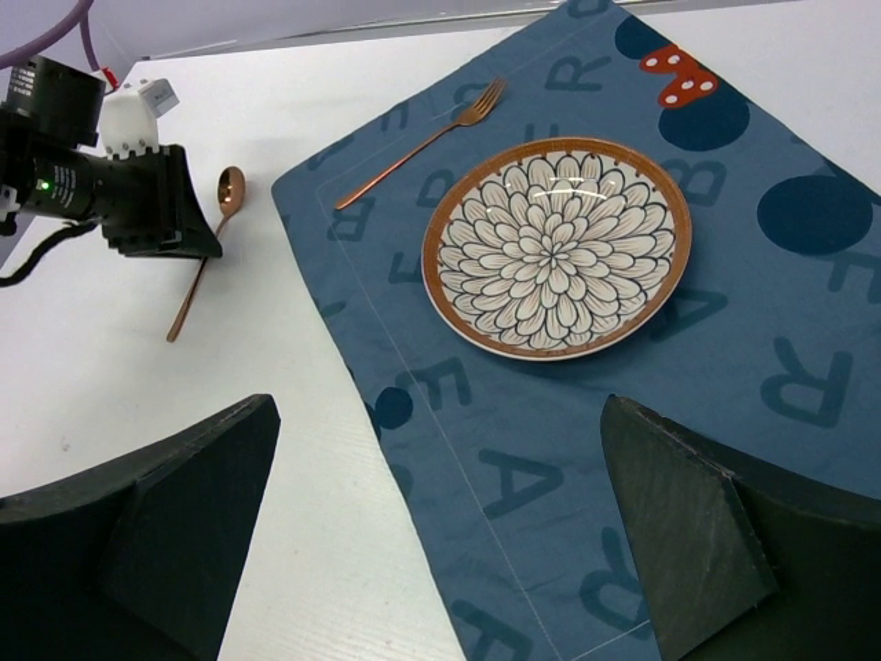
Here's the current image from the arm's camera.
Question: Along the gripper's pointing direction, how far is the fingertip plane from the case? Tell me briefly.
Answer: I'd need a view that shows the case, and this one doesn't.

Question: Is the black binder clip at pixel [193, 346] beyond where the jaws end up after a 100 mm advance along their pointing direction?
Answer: I'd need a view that shows the black binder clip, and this one doesn't.

